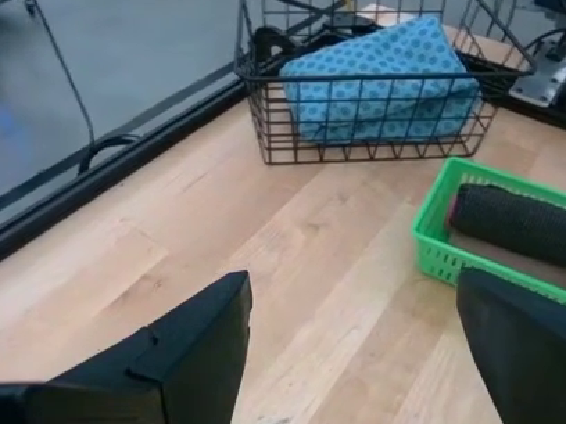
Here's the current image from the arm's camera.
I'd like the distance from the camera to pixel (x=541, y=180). I'd estimate 48.3 centimetres.
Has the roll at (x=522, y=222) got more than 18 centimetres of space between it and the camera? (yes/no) Yes
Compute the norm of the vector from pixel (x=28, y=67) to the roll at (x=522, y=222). About 274.1 centimetres apart.
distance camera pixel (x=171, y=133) It's about 52.5 centimetres away.
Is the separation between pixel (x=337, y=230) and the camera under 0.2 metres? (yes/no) No
